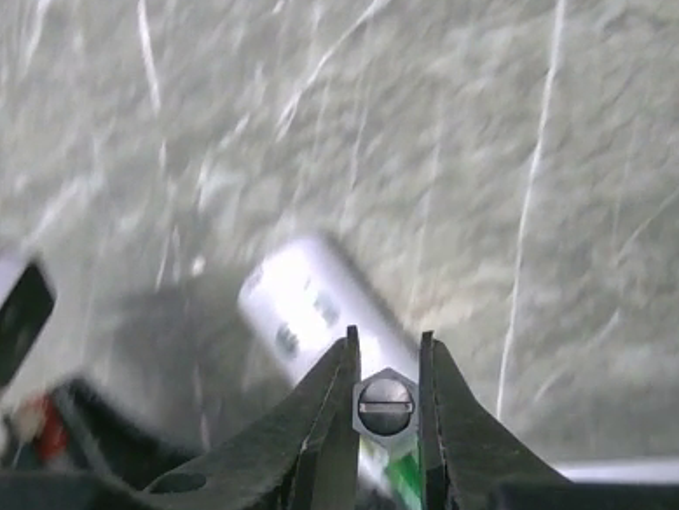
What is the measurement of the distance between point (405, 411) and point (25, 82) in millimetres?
315

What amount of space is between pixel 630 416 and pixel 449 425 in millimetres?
170

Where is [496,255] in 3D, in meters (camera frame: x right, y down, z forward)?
(0.061, 0.000, 0.261)

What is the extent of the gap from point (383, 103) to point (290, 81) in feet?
0.15

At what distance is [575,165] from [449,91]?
0.06 metres

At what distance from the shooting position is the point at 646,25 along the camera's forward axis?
25.2cm

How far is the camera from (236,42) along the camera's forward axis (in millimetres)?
319

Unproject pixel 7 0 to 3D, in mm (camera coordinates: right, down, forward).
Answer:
(-170, -131, 375)

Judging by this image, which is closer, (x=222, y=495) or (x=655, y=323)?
(x=222, y=495)

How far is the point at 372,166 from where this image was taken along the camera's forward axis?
28.6 centimetres

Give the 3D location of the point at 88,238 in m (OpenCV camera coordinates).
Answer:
(-0.116, -0.008, 0.334)

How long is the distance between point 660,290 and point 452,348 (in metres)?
0.08

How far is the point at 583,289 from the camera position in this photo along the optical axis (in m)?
0.25

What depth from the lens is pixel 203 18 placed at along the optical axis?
1.077 ft

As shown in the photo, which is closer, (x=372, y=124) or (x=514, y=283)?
(x=514, y=283)

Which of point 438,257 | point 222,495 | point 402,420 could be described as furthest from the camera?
point 438,257

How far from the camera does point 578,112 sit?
0.26 metres

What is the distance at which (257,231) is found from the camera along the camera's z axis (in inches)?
11.85

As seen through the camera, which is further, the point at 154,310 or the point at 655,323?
the point at 154,310

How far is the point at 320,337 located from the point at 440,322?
0.05 meters

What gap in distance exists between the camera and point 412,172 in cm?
27.9

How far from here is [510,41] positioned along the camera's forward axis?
271mm

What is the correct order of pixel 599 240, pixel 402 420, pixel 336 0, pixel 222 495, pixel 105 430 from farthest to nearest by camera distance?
pixel 336 0 → pixel 599 240 → pixel 105 430 → pixel 402 420 → pixel 222 495
